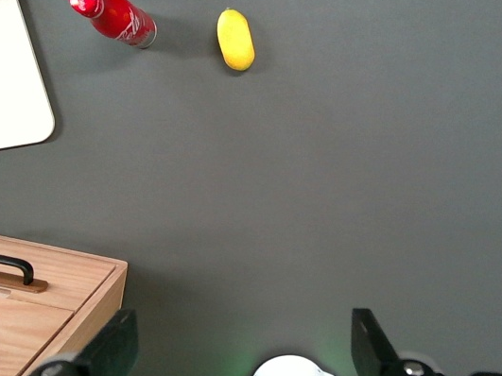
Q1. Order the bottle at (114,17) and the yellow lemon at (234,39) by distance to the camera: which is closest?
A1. Going with the bottle.

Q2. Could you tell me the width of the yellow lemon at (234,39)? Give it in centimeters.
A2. Approximately 4.5 cm.

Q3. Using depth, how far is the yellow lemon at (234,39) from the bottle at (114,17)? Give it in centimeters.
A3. I'd say 15.9 cm.

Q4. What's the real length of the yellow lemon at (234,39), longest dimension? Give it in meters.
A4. Probably 0.086 m.

